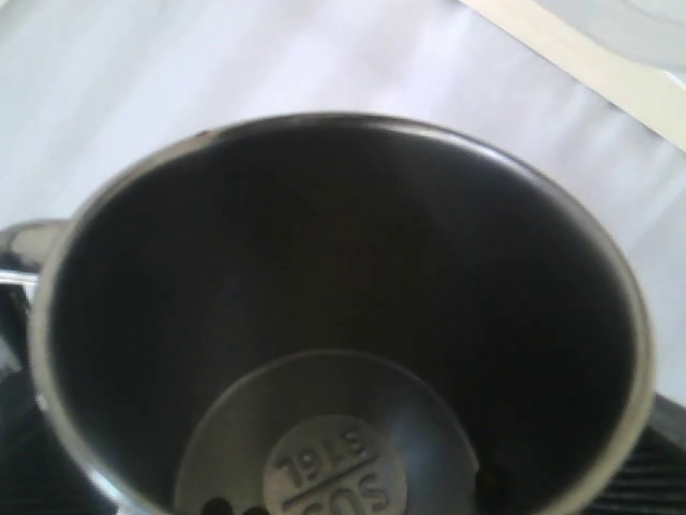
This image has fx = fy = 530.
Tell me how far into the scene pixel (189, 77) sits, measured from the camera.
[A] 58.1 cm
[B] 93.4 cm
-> [A] 58.1 cm
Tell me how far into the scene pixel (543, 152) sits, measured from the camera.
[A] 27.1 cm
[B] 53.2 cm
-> [B] 53.2 cm
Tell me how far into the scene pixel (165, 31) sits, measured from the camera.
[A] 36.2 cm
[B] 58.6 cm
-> [B] 58.6 cm
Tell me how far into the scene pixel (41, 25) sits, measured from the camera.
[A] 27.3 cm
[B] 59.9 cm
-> [B] 59.9 cm
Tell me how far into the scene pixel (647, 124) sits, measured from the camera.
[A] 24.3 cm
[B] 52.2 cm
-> [B] 52.2 cm
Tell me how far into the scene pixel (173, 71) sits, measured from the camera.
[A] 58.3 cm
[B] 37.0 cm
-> [A] 58.3 cm
